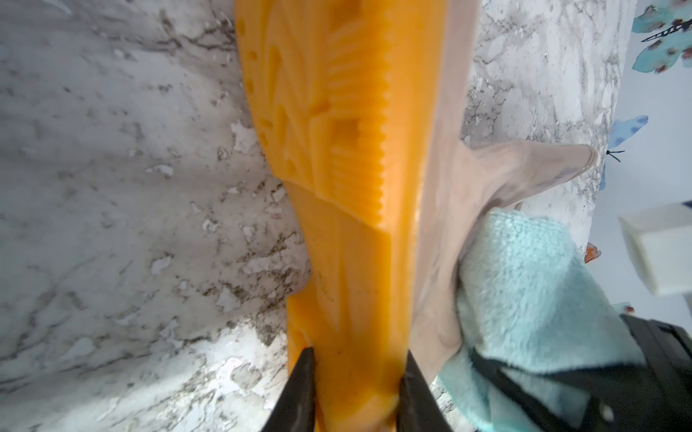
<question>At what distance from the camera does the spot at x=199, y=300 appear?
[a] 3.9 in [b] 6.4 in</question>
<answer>[a]</answer>
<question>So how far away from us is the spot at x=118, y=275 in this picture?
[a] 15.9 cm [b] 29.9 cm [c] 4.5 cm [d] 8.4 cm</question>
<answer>[d]</answer>
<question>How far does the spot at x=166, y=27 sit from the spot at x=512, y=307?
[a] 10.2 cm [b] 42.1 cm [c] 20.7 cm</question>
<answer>[c]</answer>
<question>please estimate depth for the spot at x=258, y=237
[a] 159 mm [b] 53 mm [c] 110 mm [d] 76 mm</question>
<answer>[c]</answer>
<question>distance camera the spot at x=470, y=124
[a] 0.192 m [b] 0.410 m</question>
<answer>[a]</answer>
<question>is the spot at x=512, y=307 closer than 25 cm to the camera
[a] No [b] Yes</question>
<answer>[b]</answer>
